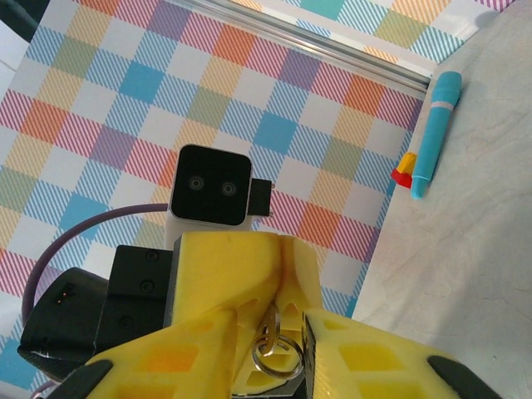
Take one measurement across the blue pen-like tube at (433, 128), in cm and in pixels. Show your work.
Real size ≈ 23.4 cm
Edge pixels: (411, 196), (453, 72)
Apparent size = √((453 - 411)² + (196 - 72)²) = 131 px
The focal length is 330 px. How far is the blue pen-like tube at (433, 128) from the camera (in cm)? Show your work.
Distance from the camera = focal length × real size / apparent size = 330 × 23.4 / 131 = 58.9 cm
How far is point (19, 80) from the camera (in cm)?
77.4
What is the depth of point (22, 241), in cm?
74.0
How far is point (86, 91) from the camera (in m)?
0.78
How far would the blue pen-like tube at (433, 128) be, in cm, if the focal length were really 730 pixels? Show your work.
Distance from the camera = focal length × real size / apparent size = 730 × 23.4 / 131 = 130.4 cm
